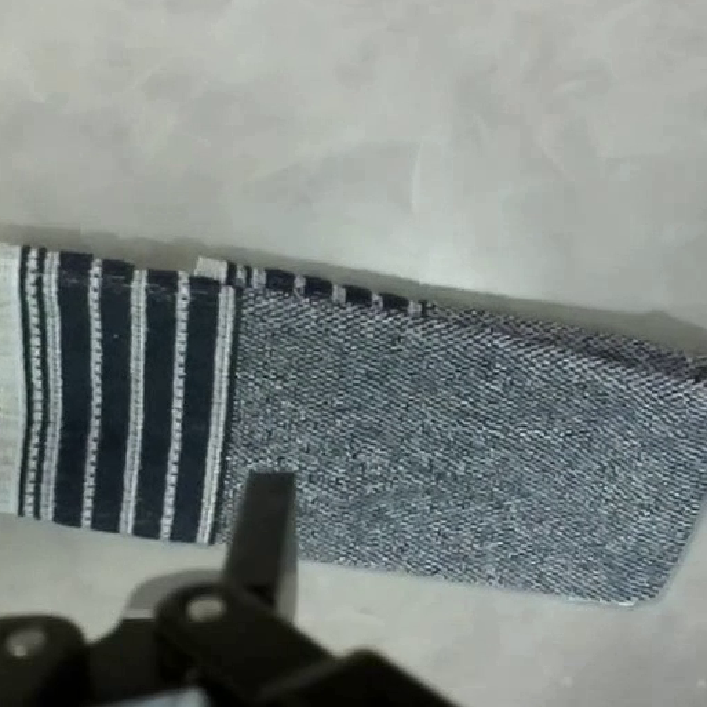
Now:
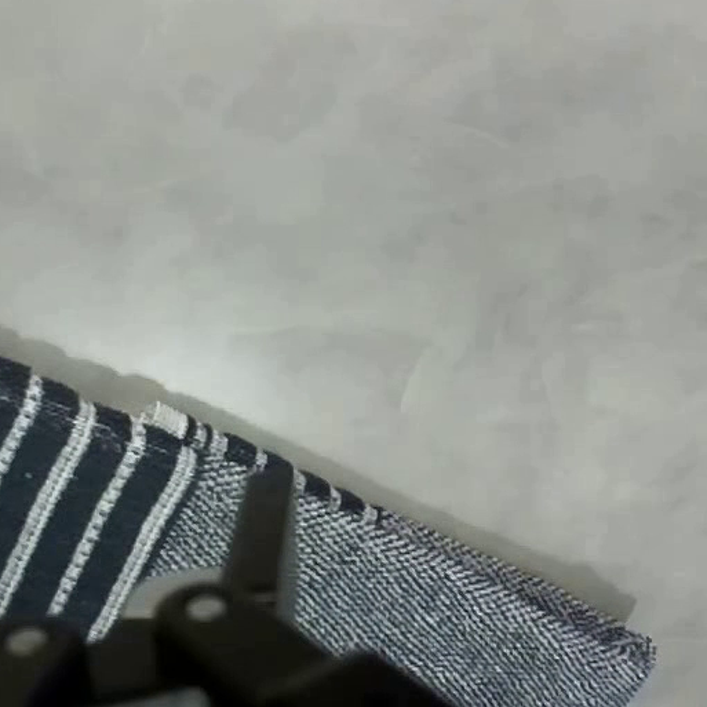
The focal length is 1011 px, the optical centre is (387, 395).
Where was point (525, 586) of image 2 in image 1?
[592, 342]
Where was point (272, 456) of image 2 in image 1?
[309, 279]
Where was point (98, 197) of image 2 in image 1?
[95, 107]
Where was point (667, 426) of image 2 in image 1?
[695, 159]
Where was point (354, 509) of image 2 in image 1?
[397, 306]
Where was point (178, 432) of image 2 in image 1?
[220, 276]
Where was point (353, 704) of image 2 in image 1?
on the gripper
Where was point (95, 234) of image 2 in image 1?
[104, 137]
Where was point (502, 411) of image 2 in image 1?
[512, 188]
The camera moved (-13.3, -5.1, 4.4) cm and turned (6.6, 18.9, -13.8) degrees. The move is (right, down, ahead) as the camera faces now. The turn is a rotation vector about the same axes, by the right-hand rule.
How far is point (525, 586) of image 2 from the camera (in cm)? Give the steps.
Match in image 1: (592, 342)
Lens distortion: small
With the camera's turn undone = (592, 342) rotated by (-6.6, -18.9, 13.8) degrees = (251, 468)
Shift in x = 251 − 525 = -274 px
Pixels from centre = 251 − 387 = -136 px
Depth = (focal length × move right − pixels from centre × move ahead) / shift = (1011 × (-13.3) − (-136) × 4.4) / (-274) = (-13446.3 − (-598.4)) / (-274) = -12847.9 / (-274) = 46.9 cm
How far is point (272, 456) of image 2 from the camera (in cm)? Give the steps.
Match in image 1: (309, 279)
Lens distortion: small
With the camera's turn undone = (309, 279) rotated by (-6.6, -18.9, 13.8) degrees = (-24, 333)
Shift in x = -24 − 272 = -296 px
Pixels from centre = -24 − 387 = -411 px
Depth = (focal length × move right − pixels from centre × move ahead) / shift = (1011 × (-13.3) − (-411) × 4.4) / (-296) = (-13446.3 − (-1808.4)) / (-296) = -11637.9 / (-296) = 39.3 cm
